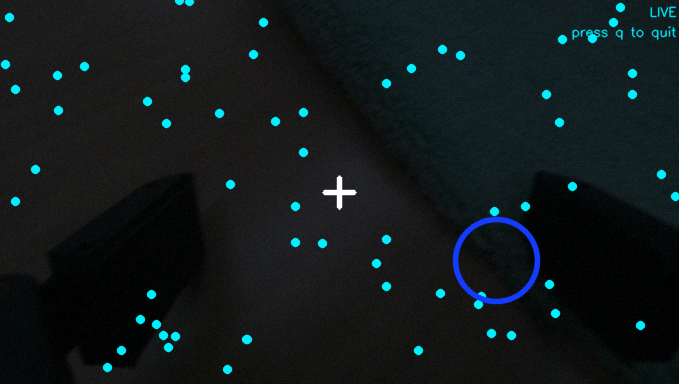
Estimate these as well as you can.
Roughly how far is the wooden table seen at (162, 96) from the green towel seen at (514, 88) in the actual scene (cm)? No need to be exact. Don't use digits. eleven centimetres
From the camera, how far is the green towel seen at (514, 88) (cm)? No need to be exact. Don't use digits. ten centimetres
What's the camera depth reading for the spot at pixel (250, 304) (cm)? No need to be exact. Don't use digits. nine centimetres
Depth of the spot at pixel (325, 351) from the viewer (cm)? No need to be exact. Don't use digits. nine centimetres
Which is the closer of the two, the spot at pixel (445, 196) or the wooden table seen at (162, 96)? the spot at pixel (445, 196)
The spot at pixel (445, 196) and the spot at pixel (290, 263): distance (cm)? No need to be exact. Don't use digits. five centimetres
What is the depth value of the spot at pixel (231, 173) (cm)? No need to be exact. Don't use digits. eleven centimetres
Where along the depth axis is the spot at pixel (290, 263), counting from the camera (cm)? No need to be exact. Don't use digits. ten centimetres
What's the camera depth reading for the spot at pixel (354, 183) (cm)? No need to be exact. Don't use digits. eleven centimetres
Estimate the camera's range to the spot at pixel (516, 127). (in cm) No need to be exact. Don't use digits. ten centimetres
